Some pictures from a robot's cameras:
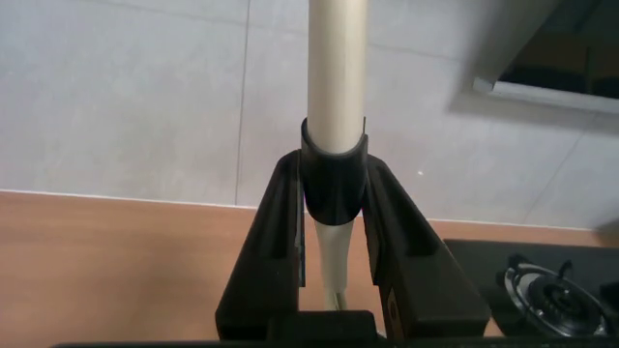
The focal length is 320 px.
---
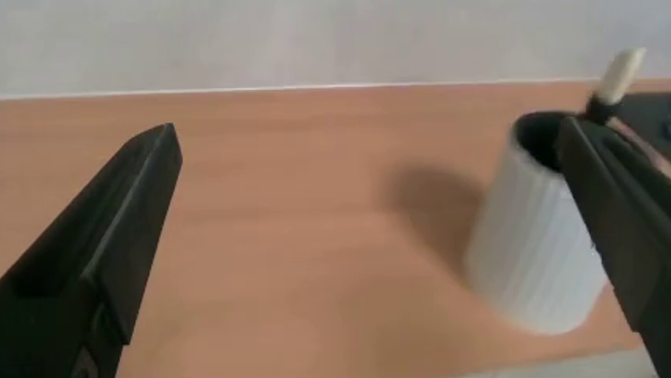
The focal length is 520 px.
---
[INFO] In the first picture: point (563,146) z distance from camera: 773 millimetres.
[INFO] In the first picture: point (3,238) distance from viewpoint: 512 millimetres.
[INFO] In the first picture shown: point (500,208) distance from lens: 883 millimetres.
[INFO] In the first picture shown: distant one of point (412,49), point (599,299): Point (599,299).
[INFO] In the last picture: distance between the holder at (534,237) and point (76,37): 735 millimetres.
